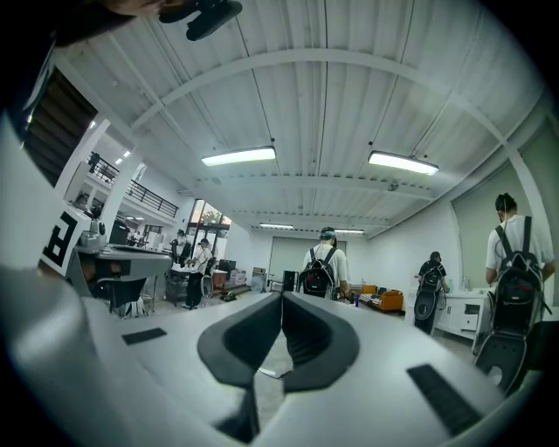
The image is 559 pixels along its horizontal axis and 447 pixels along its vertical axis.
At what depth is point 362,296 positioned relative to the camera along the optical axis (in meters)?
4.257

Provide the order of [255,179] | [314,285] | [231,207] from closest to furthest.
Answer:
[314,285], [255,179], [231,207]

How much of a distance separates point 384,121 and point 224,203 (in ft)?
14.819

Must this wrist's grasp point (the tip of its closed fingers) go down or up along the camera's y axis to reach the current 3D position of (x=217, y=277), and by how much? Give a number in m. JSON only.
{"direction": "down", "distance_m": 1.499}

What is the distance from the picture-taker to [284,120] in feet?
4.780

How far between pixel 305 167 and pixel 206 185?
97.29 inches

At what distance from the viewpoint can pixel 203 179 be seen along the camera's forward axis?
9.612 ft

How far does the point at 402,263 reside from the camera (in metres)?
3.229

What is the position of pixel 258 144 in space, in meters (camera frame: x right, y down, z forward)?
(-0.359, -1.321, 1.893)

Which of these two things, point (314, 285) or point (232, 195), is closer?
point (314, 285)

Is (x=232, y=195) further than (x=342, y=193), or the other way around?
(x=232, y=195)

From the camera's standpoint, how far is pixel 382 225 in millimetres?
3938

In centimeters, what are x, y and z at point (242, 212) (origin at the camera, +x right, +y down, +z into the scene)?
(-147.2, -55.1, 484.9)

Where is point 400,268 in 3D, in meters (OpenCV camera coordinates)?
(3.789, 1.315, 3.271)

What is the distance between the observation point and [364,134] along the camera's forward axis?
1.432m

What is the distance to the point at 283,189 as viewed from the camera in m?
3.095

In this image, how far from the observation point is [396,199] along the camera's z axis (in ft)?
8.853

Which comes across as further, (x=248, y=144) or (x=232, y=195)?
(x=232, y=195)

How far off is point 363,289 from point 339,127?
18.029 ft

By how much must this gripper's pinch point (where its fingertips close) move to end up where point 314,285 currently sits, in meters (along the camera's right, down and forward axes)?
(0.303, 0.468, 0.993)

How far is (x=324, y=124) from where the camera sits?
56.31 inches

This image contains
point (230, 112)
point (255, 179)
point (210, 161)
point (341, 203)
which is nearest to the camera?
point (230, 112)

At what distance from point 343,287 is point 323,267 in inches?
11.34

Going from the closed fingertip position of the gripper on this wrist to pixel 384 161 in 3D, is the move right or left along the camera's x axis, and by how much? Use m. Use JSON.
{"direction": "right", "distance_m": 1.380}

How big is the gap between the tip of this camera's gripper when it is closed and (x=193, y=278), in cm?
355.6

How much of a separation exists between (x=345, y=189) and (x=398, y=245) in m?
2.916

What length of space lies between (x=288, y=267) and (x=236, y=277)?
235.4cm
